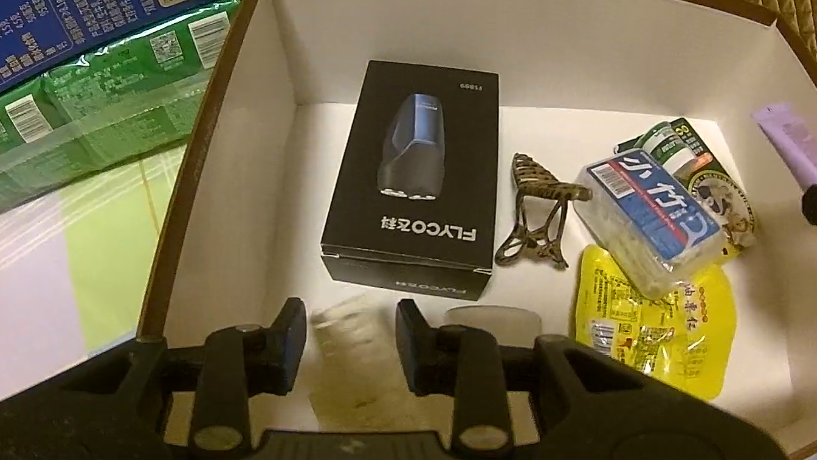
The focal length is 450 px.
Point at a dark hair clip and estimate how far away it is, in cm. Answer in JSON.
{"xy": [535, 213], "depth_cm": 24.1}
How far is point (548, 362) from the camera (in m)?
0.082
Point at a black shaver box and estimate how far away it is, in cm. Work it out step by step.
Position in the image: (416, 177)
Endpoints: (340, 169), (496, 188)
Size in pixels = √((496 - 340)² + (188 - 169)²) = 157 px
Physical size ≈ 7.6 cm
Distance = focal length · physical size / size in pixels = 450 · 7.6 / 157 = 21.8 cm
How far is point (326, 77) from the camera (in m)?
0.282
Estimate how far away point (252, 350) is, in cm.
10.2
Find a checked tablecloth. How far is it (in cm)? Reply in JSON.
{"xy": [27, 274], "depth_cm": 25.1}
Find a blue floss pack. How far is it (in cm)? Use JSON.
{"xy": [653, 213], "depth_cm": 19.5}
